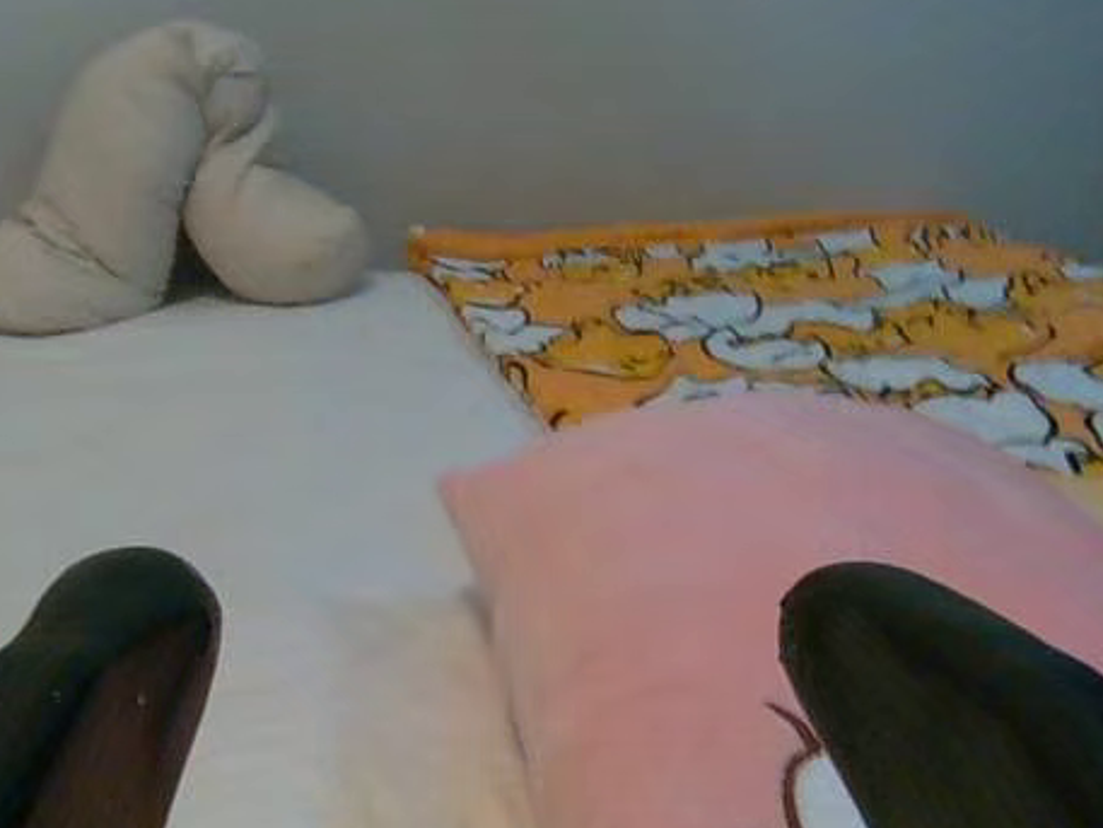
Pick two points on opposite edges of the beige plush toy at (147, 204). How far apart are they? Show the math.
True span: about 27.0 cm
Endpoints: (128, 43), (159, 299)
Span in the image = sqrt((159 - 128)^2 + (299 - 43)^2) = 258 px
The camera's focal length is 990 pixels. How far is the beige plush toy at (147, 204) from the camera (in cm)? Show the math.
Distance from the camera = focal length * true span / span in the image = 990 * 27.0 / 258 = 103.6 cm
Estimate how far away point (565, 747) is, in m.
0.30
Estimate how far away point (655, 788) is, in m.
0.25
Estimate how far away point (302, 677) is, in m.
0.49
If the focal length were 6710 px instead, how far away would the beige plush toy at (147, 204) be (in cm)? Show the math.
Distance from the camera = focal length * true span / span in the image = 6710 * 27.0 / 258 = 702.2 cm
